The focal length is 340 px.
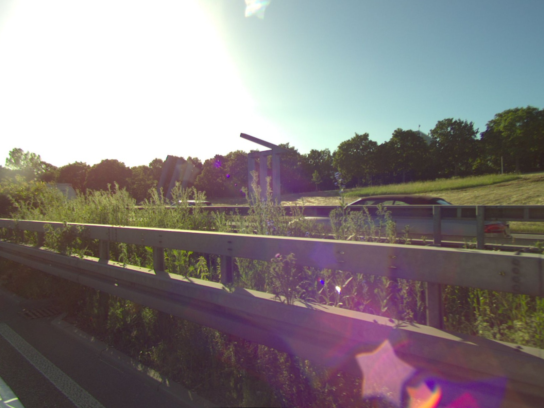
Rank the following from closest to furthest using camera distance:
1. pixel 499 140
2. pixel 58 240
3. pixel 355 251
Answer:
pixel 355 251, pixel 58 240, pixel 499 140

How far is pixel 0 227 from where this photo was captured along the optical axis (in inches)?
280

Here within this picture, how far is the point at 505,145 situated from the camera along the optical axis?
66.7 m

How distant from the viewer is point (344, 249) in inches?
172

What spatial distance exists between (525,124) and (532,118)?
1990mm

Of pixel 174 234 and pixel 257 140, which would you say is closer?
pixel 174 234

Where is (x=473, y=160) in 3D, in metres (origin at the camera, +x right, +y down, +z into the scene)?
(45.30, -9.53, 79.64)

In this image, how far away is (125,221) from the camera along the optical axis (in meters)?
6.52

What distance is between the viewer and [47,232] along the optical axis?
5.26 metres

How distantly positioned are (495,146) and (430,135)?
44.7 feet

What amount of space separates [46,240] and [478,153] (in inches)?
3301

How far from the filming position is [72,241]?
603 cm

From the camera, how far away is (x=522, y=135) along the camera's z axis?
211 ft

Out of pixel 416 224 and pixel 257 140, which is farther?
pixel 257 140

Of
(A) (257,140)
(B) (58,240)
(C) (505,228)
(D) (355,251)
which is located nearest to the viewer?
(D) (355,251)

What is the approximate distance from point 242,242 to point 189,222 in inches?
42.4

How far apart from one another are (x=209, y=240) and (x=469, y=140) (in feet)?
275

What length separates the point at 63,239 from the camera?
5.98 metres

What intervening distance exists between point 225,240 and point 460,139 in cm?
8136

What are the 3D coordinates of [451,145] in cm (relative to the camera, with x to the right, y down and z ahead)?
(3813, -1206, 7479)

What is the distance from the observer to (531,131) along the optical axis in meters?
63.6

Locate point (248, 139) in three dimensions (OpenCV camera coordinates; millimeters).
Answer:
(-4638, -11814, 64117)

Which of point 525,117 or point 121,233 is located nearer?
point 121,233
